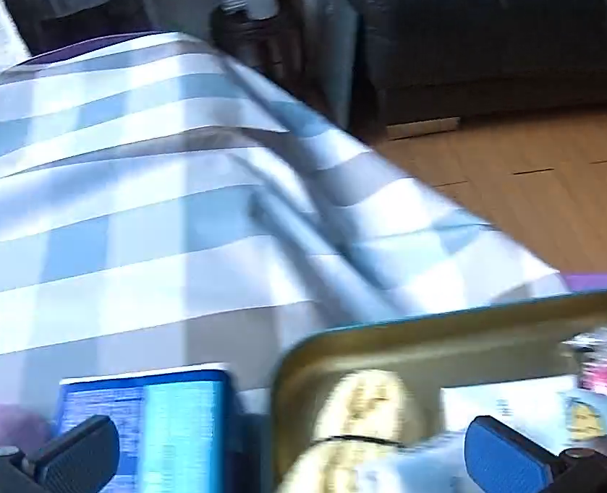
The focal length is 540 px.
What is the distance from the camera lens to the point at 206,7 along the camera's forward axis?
1094 millimetres

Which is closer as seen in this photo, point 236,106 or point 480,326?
point 480,326

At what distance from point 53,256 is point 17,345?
89 millimetres

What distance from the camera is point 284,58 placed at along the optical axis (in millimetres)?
1169

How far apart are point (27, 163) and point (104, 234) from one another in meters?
0.188

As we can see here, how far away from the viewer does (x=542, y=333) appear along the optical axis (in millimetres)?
301

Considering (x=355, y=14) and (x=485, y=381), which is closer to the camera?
(x=485, y=381)

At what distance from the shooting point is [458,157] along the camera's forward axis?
103.9 cm

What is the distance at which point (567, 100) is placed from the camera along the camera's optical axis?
3.392 feet

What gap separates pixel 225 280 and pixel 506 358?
19.8cm

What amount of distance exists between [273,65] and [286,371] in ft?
3.278

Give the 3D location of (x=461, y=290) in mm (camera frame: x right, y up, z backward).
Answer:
(116, -31, -382)

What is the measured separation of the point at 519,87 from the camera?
100.0cm

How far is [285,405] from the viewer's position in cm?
30.3

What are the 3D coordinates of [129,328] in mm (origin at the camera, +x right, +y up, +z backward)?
(-121, -56, -362)

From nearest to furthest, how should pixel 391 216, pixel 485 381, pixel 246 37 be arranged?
pixel 485 381, pixel 391 216, pixel 246 37

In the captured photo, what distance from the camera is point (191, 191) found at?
17.65 inches

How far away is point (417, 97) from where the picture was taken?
1.011 metres

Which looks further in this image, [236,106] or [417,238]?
[236,106]

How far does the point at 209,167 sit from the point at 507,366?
30.2 centimetres

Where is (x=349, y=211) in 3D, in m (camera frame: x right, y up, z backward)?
(0.043, 0.033, -0.506)

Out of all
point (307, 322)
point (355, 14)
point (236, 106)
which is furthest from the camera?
point (355, 14)

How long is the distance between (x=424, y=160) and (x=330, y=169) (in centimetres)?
54.0
